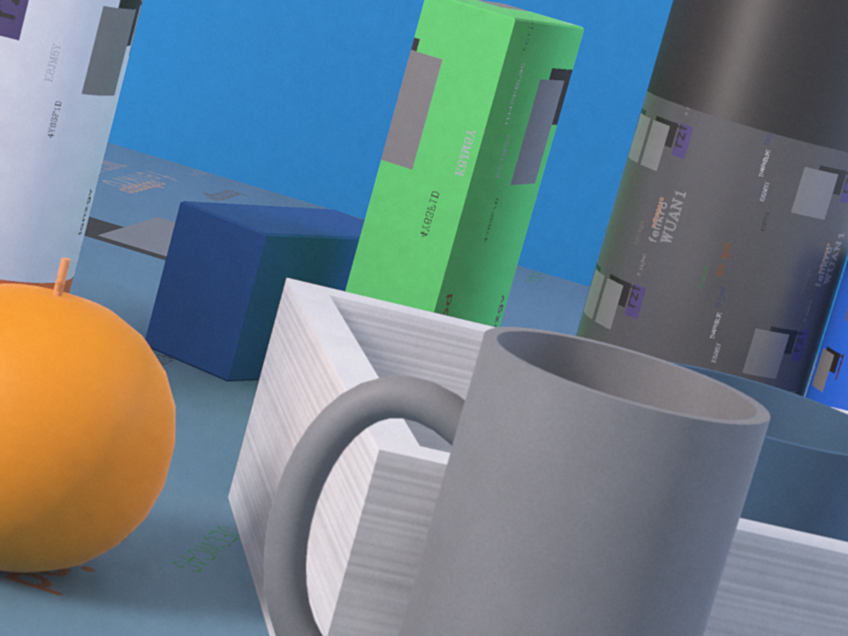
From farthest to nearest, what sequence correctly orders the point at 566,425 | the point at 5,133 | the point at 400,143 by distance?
the point at 400,143 → the point at 5,133 → the point at 566,425

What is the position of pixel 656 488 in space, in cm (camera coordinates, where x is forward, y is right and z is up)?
(51.6, 4.9, -3.6)

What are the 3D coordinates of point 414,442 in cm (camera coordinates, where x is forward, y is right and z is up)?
(60.1, -0.2, -3.1)

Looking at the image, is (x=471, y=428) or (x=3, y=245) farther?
(x=3, y=245)

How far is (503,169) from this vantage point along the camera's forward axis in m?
0.926

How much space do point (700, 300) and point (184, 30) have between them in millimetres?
686

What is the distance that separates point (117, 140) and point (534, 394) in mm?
1010

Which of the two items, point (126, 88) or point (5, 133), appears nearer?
point (5, 133)

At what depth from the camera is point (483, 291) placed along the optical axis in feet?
3.120

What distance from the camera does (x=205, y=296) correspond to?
3.135 feet

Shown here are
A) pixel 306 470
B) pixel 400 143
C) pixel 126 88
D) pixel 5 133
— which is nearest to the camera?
pixel 306 470

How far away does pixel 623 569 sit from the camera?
51.9 centimetres

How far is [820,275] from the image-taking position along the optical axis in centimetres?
87.4

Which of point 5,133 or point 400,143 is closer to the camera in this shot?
point 5,133

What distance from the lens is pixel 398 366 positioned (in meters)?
0.777

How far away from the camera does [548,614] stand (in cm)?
52.1

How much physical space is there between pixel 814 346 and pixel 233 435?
215 mm

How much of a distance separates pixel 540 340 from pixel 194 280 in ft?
1.340

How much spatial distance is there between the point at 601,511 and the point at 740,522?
0.106m

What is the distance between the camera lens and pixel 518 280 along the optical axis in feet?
4.614

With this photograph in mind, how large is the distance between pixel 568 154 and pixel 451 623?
935 millimetres

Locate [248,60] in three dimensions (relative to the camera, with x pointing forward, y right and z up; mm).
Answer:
(1477, -107, 157)

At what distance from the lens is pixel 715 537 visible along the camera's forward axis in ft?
1.739
